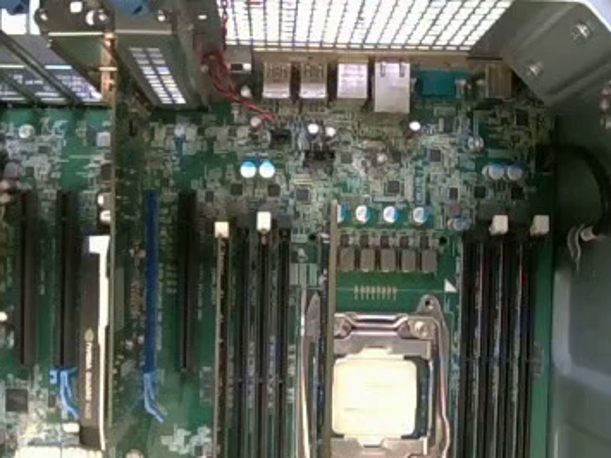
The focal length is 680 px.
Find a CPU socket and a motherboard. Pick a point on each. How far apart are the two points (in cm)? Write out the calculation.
CPU socket: at (393, 431), depth ≈ 34.0 cm
Motherboard: at (205, 305), depth ≈ 34.6 cm
Difference in the image plane ≈ 11.4 cm
Depth difference = 34.6 − 34.0 = 0.6 cm
Straight-line distance = √(difference in the image plane² + depth difference²) = √(11.4² + 0.6²) = 11.4 cm
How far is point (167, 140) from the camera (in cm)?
34.5
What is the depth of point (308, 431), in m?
0.345
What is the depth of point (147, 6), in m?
0.228
